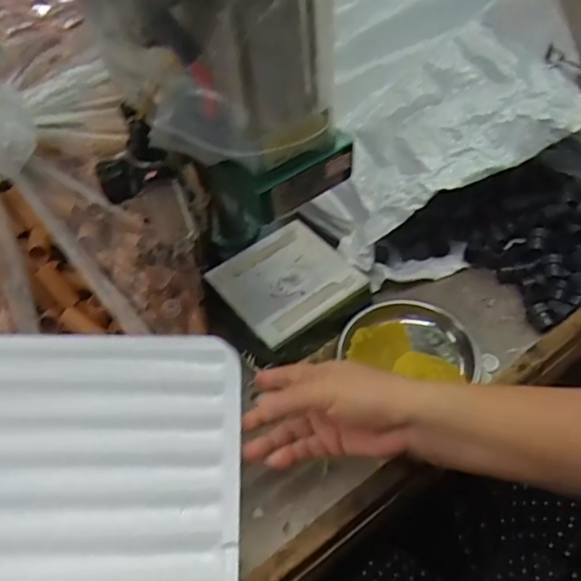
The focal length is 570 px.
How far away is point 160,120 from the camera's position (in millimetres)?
387

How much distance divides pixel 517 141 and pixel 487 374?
0.223m

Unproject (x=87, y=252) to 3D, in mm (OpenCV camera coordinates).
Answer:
(-198, -37, 554)

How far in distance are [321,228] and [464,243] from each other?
15.8 centimetres

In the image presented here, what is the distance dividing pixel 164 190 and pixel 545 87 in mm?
390

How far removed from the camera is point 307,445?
43.1 cm

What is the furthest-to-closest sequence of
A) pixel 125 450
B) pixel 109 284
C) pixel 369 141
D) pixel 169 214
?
pixel 369 141 > pixel 109 284 > pixel 169 214 > pixel 125 450

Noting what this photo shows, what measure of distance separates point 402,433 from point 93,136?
17.69 inches

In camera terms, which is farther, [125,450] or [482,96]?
[482,96]

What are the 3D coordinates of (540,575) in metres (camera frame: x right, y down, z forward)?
(0.204, 0.232, 0.465)

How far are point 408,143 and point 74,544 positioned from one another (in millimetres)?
473

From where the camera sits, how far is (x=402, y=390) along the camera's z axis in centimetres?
39.5

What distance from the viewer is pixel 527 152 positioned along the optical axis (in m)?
0.539

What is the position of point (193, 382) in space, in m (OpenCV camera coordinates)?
(-0.079, 0.074, 0.462)

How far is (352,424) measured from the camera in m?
0.402

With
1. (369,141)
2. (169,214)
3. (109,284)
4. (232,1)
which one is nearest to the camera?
(232,1)

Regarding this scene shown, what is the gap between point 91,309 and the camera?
551 millimetres

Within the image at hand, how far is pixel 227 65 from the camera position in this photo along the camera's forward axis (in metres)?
0.363

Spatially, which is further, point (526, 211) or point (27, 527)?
point (526, 211)

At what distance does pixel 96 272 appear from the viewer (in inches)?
21.64

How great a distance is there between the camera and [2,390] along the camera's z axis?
444 millimetres

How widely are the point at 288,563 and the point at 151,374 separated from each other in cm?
17.9

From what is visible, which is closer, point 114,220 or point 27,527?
point 27,527
